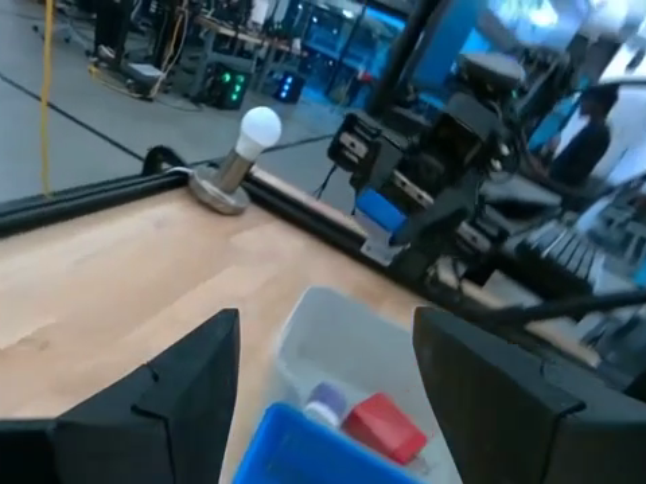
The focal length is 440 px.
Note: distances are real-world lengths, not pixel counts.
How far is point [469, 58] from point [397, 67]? 694 millimetres.
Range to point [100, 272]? 402 millimetres.
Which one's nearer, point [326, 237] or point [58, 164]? Point [326, 237].
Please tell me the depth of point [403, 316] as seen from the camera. 602 millimetres.
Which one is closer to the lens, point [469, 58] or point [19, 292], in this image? Point [19, 292].
